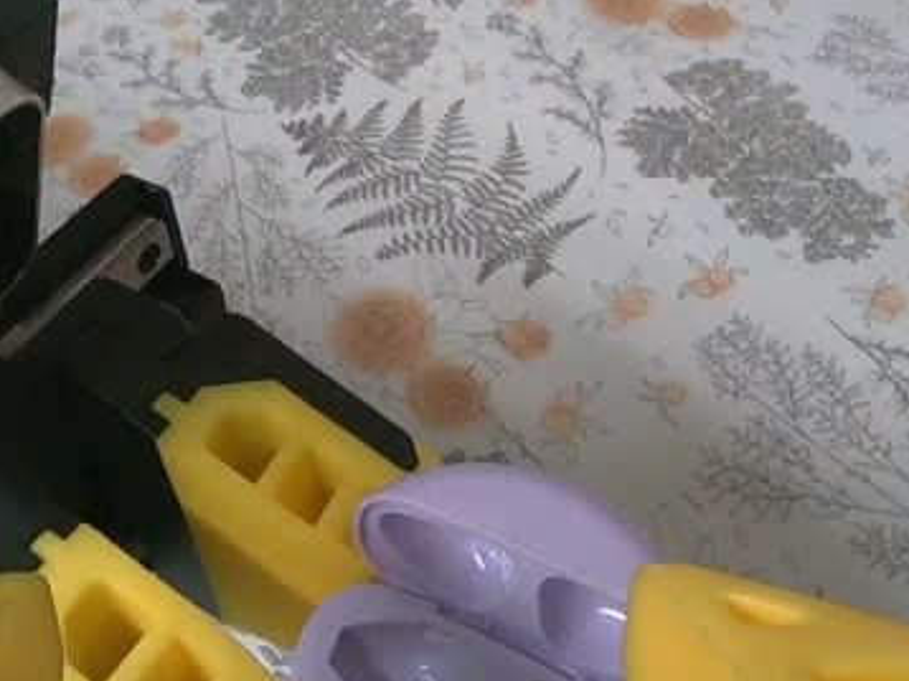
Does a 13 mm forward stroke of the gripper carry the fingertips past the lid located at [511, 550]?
Nope.
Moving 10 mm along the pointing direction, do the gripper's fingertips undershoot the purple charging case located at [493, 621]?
Yep.
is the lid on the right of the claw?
Yep.
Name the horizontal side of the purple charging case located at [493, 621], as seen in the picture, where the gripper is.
left
